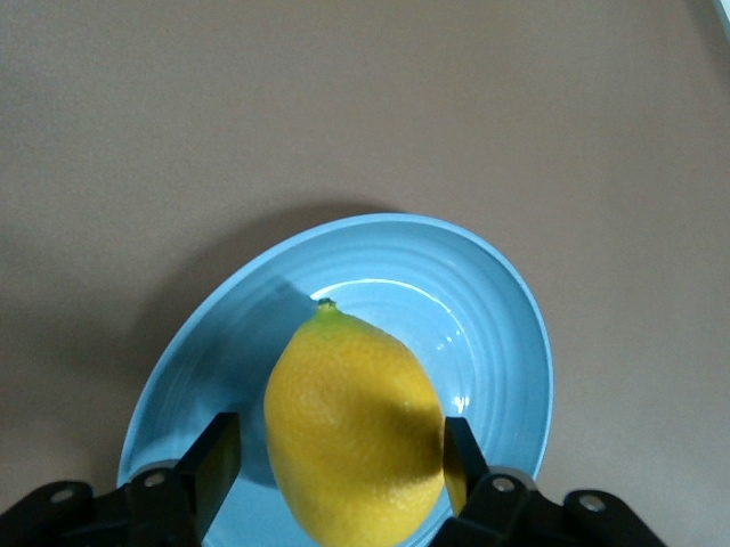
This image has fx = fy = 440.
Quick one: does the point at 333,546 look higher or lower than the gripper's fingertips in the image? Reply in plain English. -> In the image, the point at 333,546 appears lower than the gripper's fingertips.
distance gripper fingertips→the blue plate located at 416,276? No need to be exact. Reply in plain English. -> 78 mm.
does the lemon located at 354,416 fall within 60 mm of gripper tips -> yes
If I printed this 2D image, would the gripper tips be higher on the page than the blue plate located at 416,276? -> No.
